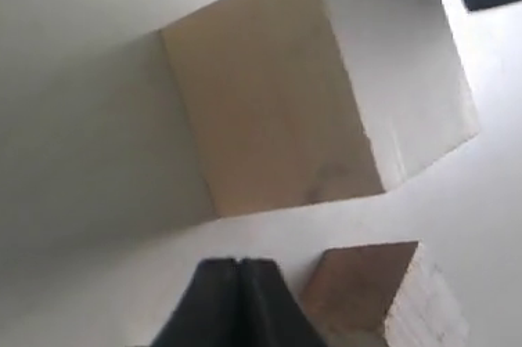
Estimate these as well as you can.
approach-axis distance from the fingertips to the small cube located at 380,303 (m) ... 0.123
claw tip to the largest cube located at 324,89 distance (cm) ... 11.3
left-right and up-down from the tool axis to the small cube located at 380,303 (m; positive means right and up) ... [+0.054, -0.085]
